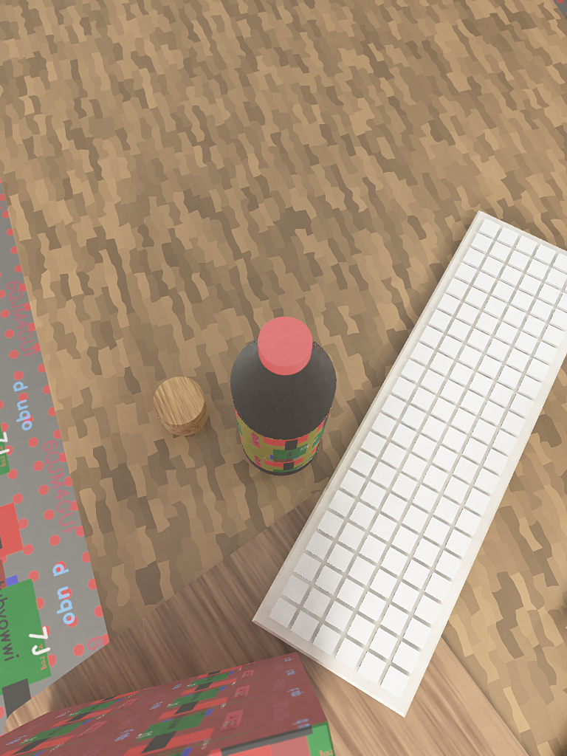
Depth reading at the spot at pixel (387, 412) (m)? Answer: approximately 0.511 m
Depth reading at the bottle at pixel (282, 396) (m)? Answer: approximately 0.355 m
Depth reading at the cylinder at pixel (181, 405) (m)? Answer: approximately 0.493 m
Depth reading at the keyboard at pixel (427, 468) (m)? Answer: approximately 0.498 m
